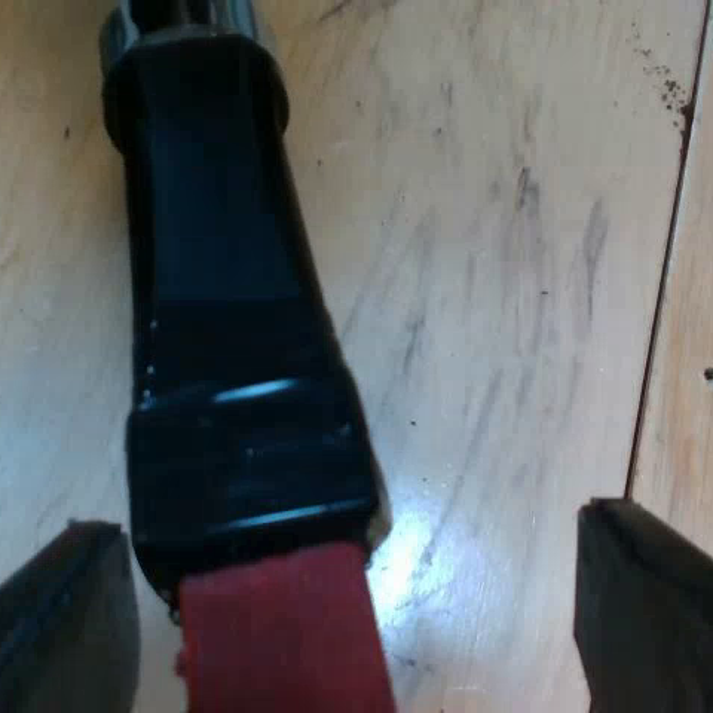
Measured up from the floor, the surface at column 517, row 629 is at zero centimetres.
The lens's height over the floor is twenty-three centimetres.
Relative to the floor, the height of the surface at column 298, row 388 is eleven centimetres.
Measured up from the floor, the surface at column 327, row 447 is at twelve centimetres.
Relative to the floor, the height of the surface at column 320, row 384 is eleven centimetres.
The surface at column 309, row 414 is twelve centimetres above the floor.
